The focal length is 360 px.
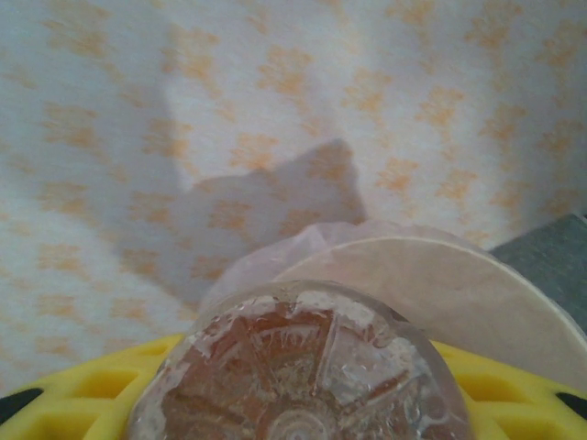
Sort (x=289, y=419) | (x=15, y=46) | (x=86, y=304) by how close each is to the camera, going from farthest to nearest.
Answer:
(x=86, y=304) → (x=15, y=46) → (x=289, y=419)

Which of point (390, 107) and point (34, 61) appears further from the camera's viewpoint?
point (390, 107)

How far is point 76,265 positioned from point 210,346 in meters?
0.484

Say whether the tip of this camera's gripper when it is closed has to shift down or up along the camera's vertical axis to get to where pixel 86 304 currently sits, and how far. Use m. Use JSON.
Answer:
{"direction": "down", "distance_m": 0.090}

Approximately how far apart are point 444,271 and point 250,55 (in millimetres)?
266

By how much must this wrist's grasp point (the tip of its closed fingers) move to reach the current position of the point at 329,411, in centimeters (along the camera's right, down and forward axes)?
(0.5, -0.2, -3.2)

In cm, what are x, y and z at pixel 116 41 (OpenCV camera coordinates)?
(-16.4, -15.9, 32.1)

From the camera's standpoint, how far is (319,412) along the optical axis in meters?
0.062

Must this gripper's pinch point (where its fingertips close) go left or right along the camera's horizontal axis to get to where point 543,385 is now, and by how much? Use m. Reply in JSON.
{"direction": "right", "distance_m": 0.045}

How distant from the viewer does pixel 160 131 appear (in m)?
0.377

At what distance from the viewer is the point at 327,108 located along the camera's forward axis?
39.3 centimetres

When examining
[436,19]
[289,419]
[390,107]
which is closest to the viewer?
[289,419]

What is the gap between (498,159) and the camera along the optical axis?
0.476 metres

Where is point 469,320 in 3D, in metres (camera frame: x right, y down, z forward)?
(0.144, 0.087, 0.299)

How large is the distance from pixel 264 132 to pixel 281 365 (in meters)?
0.357

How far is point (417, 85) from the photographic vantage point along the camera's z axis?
394mm

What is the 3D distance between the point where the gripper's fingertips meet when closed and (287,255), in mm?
215

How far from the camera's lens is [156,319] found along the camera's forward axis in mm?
549

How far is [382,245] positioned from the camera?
0.978ft

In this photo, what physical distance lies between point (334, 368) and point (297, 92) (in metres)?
0.352

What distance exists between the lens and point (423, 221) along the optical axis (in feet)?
1.707

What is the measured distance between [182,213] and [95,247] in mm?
121

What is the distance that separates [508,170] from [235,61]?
1.271 feet

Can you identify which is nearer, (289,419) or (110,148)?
(289,419)

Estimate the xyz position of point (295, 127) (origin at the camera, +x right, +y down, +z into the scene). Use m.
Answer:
(-0.002, -0.100, 0.400)

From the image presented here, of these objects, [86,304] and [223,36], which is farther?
[86,304]

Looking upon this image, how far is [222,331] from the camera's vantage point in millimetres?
65
